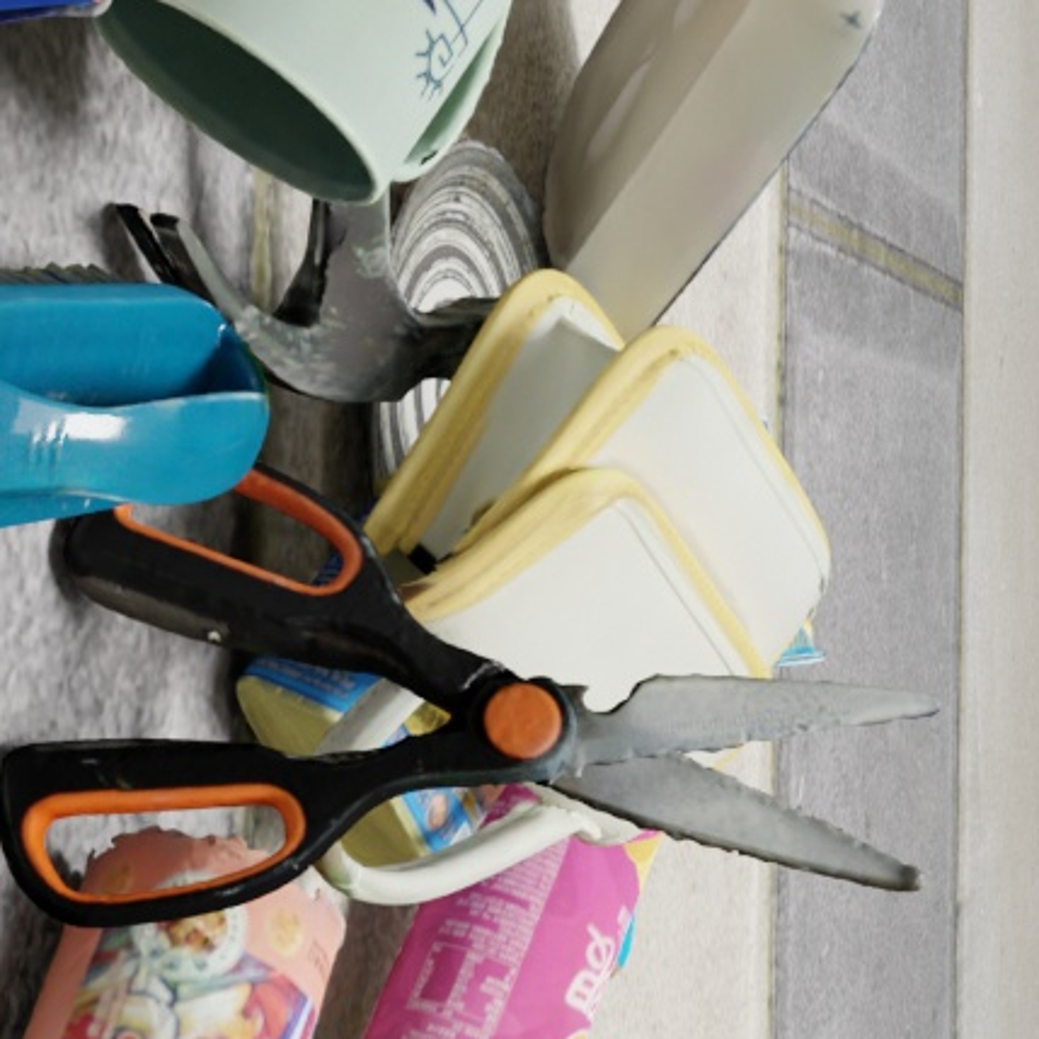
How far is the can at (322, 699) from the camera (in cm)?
67.7
